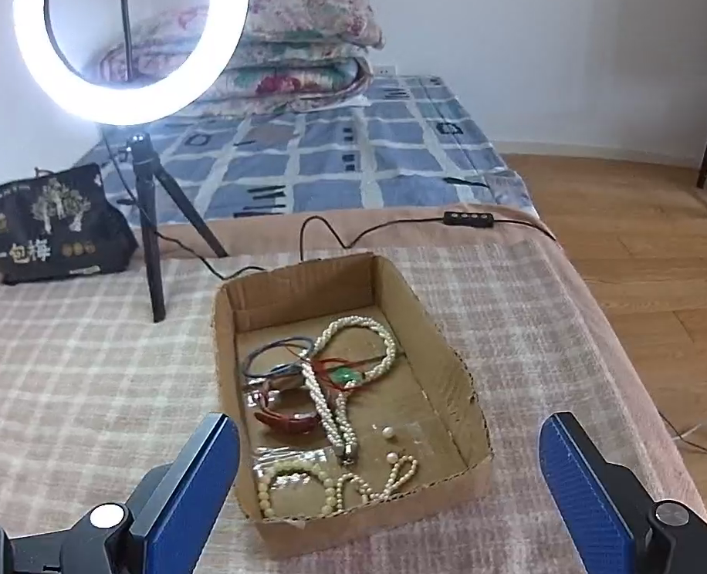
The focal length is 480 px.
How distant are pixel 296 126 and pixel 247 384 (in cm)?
80.5

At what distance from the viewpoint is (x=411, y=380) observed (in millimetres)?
411

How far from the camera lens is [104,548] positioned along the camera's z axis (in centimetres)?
6.6

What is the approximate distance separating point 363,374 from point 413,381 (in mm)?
44

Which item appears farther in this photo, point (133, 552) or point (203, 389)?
point (203, 389)

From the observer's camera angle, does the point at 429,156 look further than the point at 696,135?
No

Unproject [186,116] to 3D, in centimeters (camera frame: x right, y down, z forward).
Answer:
(-44.7, -44.9, 114.7)

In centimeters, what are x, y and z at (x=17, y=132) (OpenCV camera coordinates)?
(-73.3, -33.2, 80.0)

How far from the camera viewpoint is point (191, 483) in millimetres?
90

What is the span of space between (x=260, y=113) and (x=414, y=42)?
691mm

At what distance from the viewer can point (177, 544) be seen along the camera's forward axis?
0.258 ft

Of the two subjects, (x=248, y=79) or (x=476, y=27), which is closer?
(x=248, y=79)

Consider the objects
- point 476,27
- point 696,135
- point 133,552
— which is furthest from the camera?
point 696,135

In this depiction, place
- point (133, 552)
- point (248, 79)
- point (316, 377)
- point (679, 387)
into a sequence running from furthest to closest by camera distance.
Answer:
point (248, 79) > point (679, 387) > point (316, 377) > point (133, 552)

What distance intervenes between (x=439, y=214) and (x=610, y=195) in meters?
1.12

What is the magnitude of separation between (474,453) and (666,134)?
1951 millimetres

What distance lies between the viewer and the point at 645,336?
893 millimetres

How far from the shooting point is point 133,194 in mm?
814

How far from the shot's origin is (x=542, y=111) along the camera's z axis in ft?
5.33

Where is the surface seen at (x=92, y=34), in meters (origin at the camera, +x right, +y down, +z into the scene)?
(-0.742, -0.700, 1.044)

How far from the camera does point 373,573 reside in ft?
0.91

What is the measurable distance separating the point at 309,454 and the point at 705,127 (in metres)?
2.15

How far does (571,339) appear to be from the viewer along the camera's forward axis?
0.43 m
